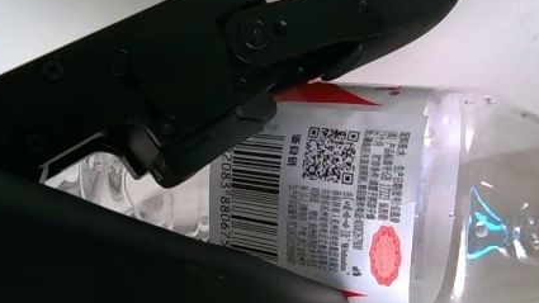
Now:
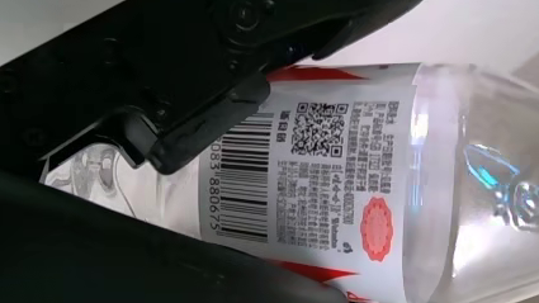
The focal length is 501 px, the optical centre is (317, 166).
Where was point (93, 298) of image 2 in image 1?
on the gripper
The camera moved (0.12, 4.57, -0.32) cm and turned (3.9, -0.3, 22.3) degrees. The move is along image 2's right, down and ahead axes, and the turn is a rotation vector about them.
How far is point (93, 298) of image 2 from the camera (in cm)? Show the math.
Same point in image 1: it moves with the camera, so can't triangulate
Depth ≈ 5.5 cm
